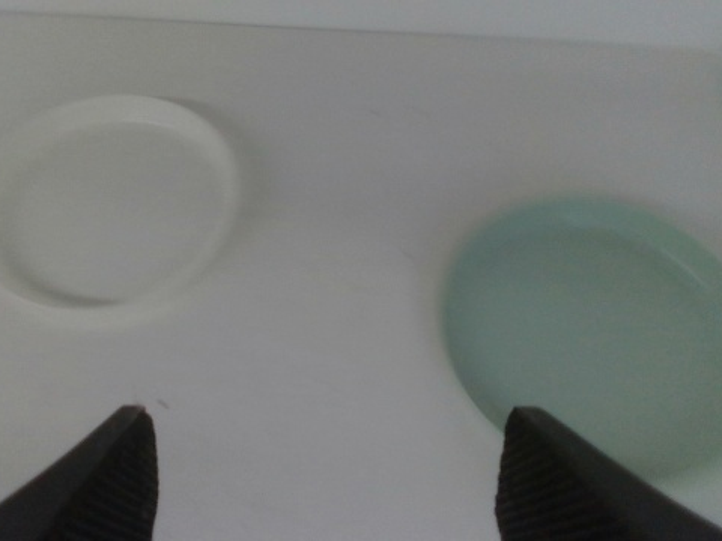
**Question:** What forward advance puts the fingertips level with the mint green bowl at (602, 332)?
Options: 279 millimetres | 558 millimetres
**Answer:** 279 millimetres

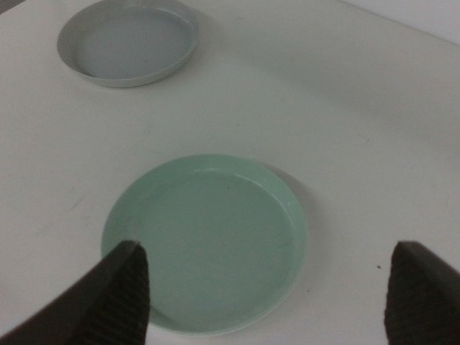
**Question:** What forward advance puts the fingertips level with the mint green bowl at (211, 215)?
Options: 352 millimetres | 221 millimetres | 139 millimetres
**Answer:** 352 millimetres

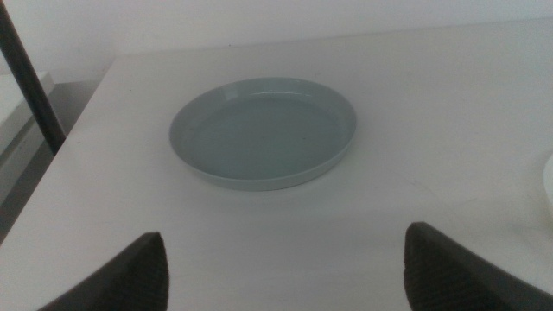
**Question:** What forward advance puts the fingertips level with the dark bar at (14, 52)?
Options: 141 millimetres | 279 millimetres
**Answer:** 279 millimetres

